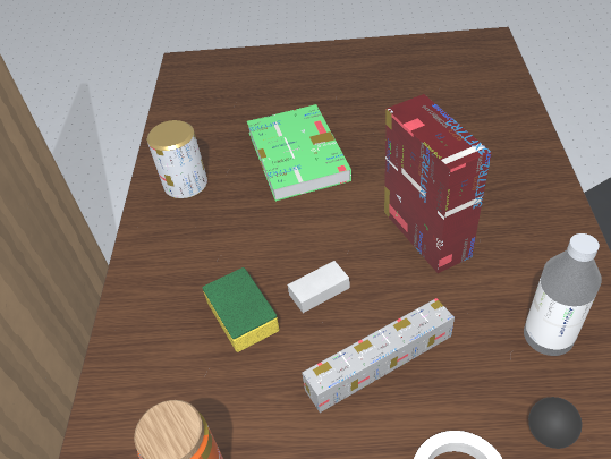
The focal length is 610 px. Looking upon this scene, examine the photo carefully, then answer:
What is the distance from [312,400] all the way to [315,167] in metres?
0.413

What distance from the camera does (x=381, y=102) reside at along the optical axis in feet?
3.827

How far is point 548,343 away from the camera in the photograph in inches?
29.50

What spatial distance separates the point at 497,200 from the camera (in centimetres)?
96.4

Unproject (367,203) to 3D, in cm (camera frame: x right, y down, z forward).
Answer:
(10.0, -4.2, 98.3)

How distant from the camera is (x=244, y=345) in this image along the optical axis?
804mm

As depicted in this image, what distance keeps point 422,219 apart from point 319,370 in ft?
0.869

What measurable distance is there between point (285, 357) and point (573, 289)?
1.194 ft

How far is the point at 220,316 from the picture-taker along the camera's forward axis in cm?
80.6

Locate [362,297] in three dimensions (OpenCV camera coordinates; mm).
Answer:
(80, 96, 854)

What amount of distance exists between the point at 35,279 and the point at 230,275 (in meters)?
0.783

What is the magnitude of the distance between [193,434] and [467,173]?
0.440 metres

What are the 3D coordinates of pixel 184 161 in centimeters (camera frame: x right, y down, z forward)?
(-19.1, -10.7, 97.1)

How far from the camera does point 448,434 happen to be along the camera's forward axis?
0.680 meters

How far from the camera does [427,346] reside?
30.61 inches

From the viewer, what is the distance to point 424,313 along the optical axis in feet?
2.531

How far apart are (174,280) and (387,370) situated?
13.65 inches

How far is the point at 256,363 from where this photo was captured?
0.795m
